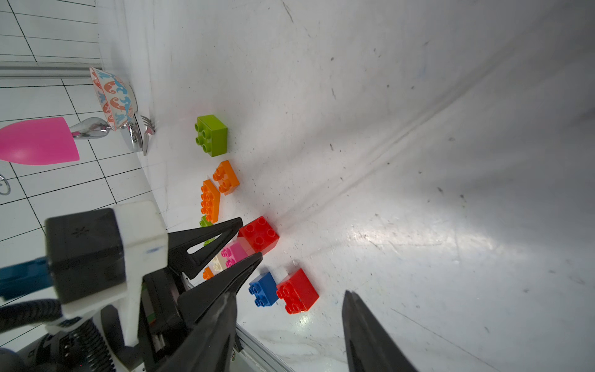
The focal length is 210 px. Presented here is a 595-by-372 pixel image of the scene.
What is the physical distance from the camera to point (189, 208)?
43.1cm

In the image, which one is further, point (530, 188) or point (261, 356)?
point (261, 356)

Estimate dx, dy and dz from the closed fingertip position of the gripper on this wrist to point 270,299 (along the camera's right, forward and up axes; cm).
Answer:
(-2.6, 15.8, -7.8)

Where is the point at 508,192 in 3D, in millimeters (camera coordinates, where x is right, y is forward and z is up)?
(93, 89, -3)

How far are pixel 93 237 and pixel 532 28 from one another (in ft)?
0.640

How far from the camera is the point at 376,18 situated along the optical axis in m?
0.103

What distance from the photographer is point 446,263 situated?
11.5 centimetres

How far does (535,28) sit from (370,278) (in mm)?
144

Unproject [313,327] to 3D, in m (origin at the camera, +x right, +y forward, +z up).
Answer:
(0.025, 0.233, -0.147)

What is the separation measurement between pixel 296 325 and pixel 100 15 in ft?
2.345

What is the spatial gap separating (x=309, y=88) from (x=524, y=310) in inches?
6.21

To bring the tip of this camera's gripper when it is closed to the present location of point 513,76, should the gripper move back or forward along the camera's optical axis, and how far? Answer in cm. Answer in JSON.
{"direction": "back", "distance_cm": 1.7}

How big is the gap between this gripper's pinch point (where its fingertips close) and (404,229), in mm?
79

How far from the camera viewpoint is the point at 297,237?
20.4cm

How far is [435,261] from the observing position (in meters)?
0.118

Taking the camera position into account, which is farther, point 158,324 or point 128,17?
point 128,17

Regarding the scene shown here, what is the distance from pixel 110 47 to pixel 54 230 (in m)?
0.598

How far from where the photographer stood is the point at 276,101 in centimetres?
16.9

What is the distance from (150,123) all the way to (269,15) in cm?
39.7

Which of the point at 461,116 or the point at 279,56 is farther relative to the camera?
the point at 279,56

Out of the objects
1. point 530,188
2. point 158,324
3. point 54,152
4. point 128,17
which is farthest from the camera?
point 54,152

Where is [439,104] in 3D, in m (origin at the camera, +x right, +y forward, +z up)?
(0.069, 0.096, 0.035)

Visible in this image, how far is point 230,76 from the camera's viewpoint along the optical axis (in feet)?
0.657

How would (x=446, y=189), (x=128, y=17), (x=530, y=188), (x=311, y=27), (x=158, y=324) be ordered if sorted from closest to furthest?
1. (x=530, y=188)
2. (x=446, y=189)
3. (x=311, y=27)
4. (x=158, y=324)
5. (x=128, y=17)

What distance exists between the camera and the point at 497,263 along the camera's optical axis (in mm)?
99

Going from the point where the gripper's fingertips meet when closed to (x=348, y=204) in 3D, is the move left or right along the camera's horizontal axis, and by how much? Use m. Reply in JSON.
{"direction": "right", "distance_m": 0.040}

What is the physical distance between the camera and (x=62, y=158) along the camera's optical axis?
1.336 feet
